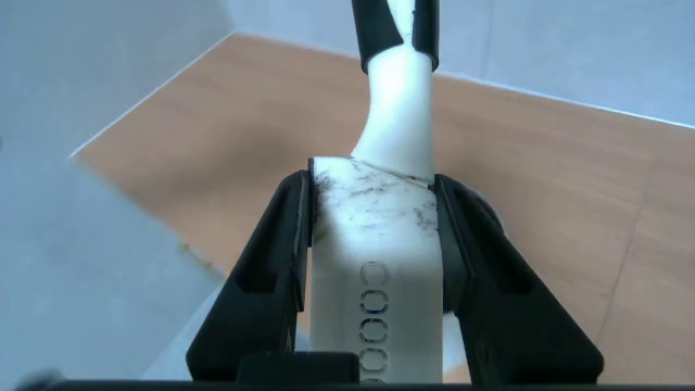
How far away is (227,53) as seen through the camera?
112.2 cm

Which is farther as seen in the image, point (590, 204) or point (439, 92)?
point (439, 92)

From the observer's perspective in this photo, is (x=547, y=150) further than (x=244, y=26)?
No

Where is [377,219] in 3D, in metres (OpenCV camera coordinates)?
(0.011, 0.009, 0.125)

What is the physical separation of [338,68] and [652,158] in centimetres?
69.4

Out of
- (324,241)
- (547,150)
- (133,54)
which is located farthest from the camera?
(133,54)

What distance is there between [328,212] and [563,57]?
0.659m

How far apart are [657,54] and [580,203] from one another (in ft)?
0.825

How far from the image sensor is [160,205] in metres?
0.735

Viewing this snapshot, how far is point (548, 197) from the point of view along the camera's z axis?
569 millimetres

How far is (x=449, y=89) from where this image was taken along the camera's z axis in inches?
30.72

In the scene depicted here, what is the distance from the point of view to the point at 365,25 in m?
0.146

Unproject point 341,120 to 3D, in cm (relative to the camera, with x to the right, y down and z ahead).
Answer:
(-1.0, -16.9, 79.8)

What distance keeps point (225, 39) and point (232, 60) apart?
0.117 meters

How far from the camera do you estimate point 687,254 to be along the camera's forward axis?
47.5 centimetres

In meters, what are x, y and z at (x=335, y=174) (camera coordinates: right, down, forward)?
(-0.004, -0.008, 0.131)

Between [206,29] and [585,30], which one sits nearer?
[585,30]

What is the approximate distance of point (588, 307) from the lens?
455mm

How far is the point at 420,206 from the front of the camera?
127 mm

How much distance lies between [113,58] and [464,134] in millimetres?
882

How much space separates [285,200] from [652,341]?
1.708 ft

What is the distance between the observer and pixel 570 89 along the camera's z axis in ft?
2.098

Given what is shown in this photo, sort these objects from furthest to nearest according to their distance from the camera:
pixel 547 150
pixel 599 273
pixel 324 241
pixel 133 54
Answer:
pixel 133 54
pixel 547 150
pixel 599 273
pixel 324 241
